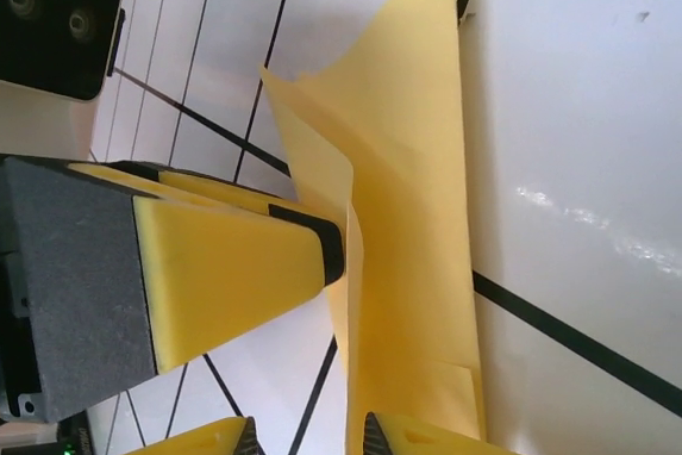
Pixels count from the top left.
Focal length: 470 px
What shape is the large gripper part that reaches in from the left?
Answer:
It is a wedge that tapers towards a blunt, rounded tip.
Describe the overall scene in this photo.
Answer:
A yellow sheet or envelope rests on a shiny white surface crossed by dark lines. A yellow and black gripper reaches in from the left and touches its raised edge. The tips of another yellow and black gripper show at the bottom of the view.
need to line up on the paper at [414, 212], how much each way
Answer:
right 2.7 cm, up 3.1 cm
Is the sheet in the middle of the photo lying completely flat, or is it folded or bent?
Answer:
Folded or bent
